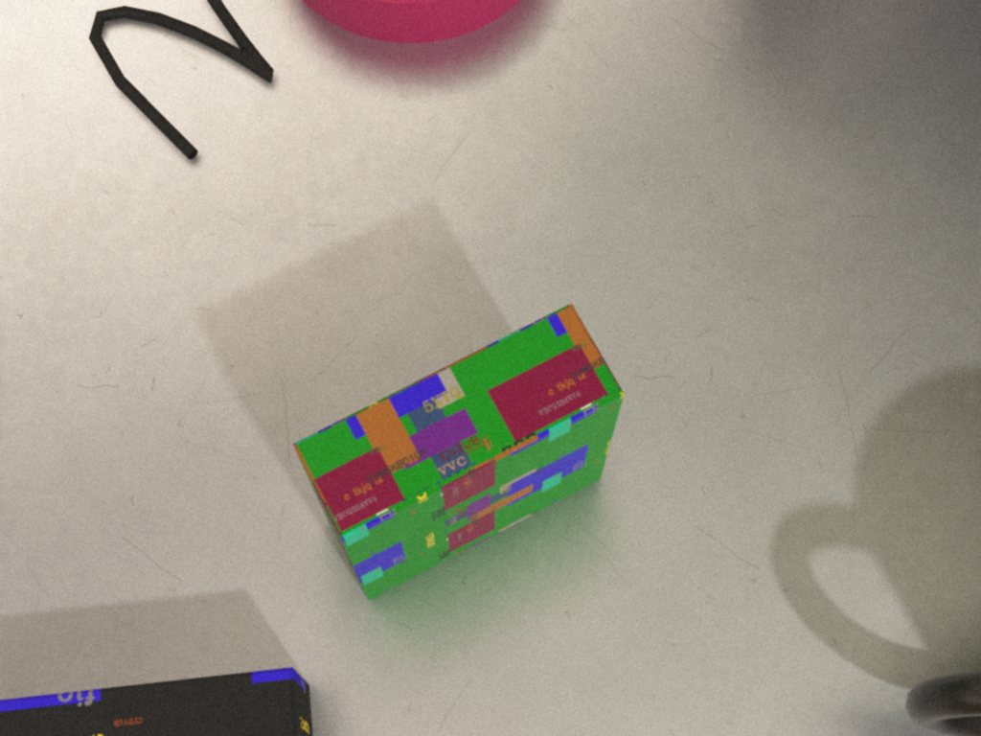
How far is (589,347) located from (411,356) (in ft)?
0.335

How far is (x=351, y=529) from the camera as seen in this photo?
36.7 centimetres

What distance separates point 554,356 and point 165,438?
0.139 m

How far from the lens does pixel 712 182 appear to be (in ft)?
1.601

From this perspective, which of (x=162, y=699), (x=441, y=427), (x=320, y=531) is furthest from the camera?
(x=320, y=531)

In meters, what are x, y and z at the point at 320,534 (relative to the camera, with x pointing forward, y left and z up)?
(0.456, 0.048, -0.047)

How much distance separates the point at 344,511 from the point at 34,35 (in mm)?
220

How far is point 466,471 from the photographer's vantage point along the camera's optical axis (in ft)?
1.219

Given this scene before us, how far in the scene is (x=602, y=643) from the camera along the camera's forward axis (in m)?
0.446

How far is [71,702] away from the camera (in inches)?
15.80

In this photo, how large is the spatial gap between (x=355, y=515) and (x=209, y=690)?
0.070 m

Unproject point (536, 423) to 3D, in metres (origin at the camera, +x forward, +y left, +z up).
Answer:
(0.375, -0.011, -0.013)

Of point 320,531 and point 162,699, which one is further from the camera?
point 320,531

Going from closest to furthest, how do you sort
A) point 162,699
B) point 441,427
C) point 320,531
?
point 441,427
point 162,699
point 320,531

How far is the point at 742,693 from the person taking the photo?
0.442 m

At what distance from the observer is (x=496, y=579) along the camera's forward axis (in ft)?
1.482

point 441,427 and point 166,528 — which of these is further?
point 166,528

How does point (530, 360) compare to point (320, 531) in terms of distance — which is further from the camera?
point (320, 531)

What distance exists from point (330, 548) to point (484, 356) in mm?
102

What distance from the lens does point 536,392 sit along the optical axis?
377mm

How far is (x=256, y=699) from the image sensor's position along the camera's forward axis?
402mm

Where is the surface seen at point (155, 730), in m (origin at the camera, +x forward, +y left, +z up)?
(0.399, 0.083, -0.090)

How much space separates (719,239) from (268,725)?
0.196 m
